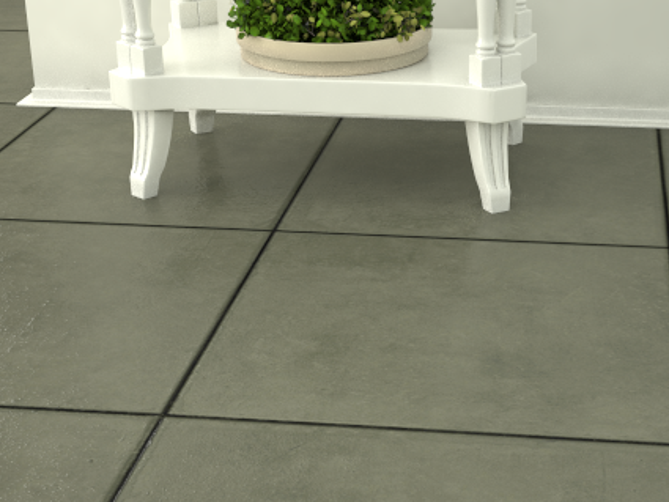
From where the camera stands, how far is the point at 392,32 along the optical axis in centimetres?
225

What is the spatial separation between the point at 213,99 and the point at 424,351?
68cm

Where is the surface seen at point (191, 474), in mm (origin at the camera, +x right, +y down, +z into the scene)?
(-156, 245, 1547)

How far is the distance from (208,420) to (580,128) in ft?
4.08

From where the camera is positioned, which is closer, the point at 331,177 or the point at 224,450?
the point at 224,450

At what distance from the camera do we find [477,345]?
5.94 feet

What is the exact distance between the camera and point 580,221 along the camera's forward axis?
220 cm

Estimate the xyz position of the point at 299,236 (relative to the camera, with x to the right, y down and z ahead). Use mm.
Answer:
(-53, -22, 2173)

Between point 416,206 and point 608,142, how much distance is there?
0.49 meters

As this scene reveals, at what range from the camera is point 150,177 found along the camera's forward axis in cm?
234

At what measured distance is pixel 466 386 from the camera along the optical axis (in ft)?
5.60

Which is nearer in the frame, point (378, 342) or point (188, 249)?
point (378, 342)

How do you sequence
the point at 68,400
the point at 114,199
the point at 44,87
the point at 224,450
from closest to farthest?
the point at 224,450 < the point at 68,400 < the point at 114,199 < the point at 44,87

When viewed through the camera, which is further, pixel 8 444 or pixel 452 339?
pixel 452 339

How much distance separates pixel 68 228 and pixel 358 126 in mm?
677

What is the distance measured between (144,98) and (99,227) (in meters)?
0.22

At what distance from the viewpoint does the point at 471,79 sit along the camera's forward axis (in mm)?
2184

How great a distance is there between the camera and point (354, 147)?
8.43 ft

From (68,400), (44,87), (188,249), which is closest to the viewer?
(68,400)

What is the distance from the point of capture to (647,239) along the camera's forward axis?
2.12 meters

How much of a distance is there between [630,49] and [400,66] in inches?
22.6

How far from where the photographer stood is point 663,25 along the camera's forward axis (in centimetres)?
258

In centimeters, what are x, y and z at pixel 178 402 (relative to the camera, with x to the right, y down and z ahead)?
(-19, 18, 170)
